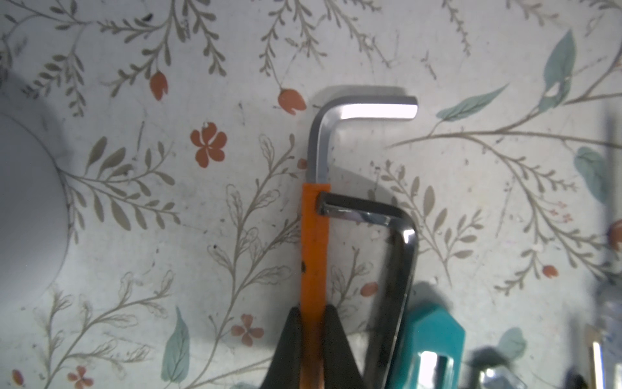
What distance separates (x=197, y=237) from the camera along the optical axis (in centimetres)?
9.7

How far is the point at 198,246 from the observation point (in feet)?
0.321

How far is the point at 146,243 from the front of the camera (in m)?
0.099

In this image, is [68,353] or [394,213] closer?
[394,213]

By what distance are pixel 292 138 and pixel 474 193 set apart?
78mm

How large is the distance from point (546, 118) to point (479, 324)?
0.276 ft

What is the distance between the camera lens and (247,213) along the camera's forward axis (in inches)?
3.76

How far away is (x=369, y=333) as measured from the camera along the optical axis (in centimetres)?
9.7

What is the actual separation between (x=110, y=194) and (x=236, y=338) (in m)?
0.084

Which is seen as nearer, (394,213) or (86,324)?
(394,213)

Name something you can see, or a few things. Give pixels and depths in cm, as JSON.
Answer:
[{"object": "orange-sleeved hex key", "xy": [314, 256], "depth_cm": 8.5}, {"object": "black hex key", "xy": [397, 269], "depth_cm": 9.1}]

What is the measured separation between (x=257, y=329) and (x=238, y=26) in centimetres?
12.3

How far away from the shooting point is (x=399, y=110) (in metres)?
0.084

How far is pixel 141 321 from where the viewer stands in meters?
0.102

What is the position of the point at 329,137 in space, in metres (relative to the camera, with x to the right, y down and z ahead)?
(0.007, -0.021, 0.086)

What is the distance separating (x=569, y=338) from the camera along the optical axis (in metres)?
0.093

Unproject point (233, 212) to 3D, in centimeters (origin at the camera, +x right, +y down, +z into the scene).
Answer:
(-3.4, 0.7, 9.6)
